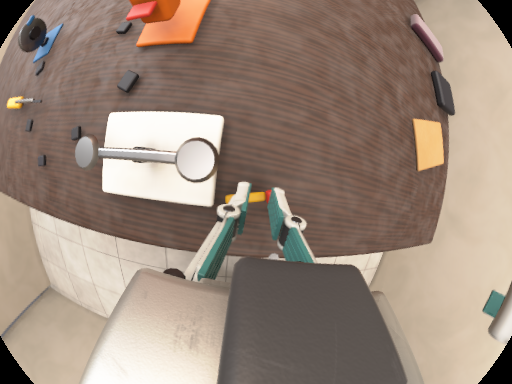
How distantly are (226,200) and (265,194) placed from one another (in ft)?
0.16

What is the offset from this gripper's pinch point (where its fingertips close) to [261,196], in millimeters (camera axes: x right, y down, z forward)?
(3, -5, 43)

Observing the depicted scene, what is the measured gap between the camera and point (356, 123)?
0.24 m

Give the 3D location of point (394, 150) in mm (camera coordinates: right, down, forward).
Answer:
(271, -81, 265)

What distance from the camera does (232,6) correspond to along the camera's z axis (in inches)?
7.01

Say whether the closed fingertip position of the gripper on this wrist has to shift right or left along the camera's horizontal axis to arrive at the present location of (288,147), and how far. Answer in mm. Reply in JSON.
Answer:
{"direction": "right", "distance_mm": 41}

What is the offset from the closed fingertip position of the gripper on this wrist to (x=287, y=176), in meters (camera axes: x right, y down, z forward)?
(0.040, -0.032, 0.070)

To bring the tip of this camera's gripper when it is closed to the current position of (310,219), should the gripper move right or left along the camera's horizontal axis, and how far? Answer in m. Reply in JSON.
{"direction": "right", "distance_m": 0.080}

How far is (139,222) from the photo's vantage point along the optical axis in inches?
8.76

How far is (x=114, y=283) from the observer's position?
0.96 m

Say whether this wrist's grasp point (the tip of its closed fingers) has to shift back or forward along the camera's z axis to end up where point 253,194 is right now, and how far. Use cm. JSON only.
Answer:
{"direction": "forward", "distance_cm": 4.2}

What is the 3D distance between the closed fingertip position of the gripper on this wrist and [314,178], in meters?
0.12

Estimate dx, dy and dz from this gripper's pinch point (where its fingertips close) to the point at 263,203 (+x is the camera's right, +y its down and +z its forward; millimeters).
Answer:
(7, 5, 72)

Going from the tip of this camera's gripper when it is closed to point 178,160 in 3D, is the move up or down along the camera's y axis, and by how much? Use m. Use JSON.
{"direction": "up", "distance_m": 0.040}

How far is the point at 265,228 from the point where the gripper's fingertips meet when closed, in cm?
9.0

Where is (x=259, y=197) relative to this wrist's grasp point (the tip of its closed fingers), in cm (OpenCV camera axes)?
(0.1, -0.4, 4.3)

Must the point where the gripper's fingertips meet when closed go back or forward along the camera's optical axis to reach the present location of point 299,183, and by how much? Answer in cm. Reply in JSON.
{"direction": "forward", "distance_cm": 7.5}

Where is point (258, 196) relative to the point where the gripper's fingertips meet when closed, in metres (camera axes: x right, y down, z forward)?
(-0.001, -0.005, 0.042)
